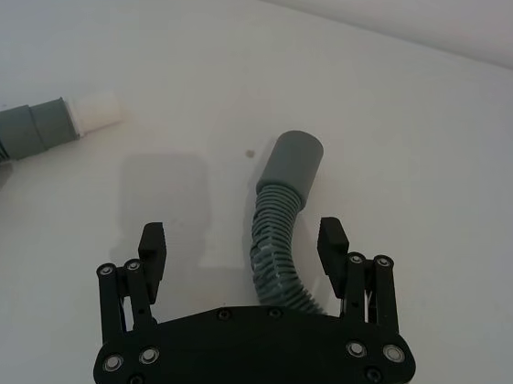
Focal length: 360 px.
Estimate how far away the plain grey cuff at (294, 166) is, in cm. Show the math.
Physical size: about 2.6 cm
Edges: (269, 156), (314, 175)
Apparent size = sqrt((314 - 269)^2 + (175 - 156)^2) = 49 px
Distance from the camera = focal length * physical size / apparent size = 360 * 2.6 / 49 = 19.1 cm
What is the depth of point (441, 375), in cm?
16.5
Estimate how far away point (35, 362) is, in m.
0.148
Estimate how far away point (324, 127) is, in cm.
23.3
